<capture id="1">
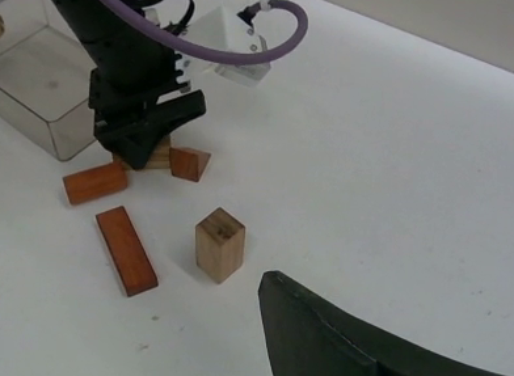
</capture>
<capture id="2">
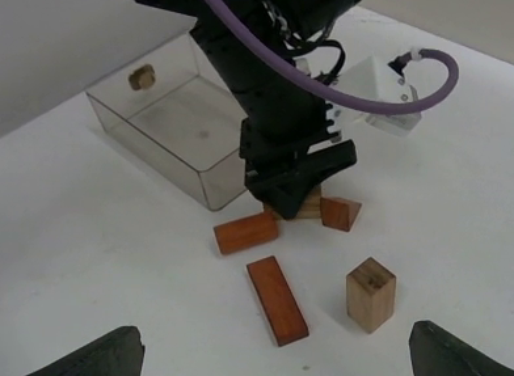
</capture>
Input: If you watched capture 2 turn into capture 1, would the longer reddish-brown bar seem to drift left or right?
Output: left
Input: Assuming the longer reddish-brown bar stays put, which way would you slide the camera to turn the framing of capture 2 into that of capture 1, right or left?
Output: right
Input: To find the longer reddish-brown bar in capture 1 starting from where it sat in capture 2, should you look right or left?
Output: left
